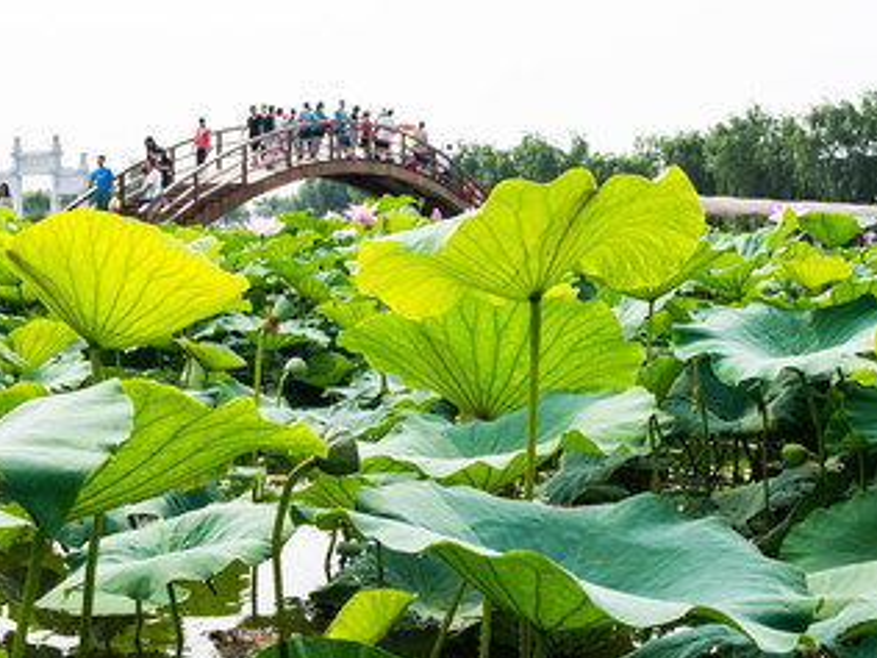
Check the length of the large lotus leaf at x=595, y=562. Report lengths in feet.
The longest measurement of the large lotus leaf at x=595, y=562 is around 1.7 feet.
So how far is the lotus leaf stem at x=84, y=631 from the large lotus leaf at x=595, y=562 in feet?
The estimated distance from the large lotus leaf at x=595, y=562 to the lotus leaf stem at x=84, y=631 is 1.9 feet.
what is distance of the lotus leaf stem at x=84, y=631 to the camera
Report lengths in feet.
Looking through the camera, the lotus leaf stem at x=84, y=631 is about 6.2 feet away.
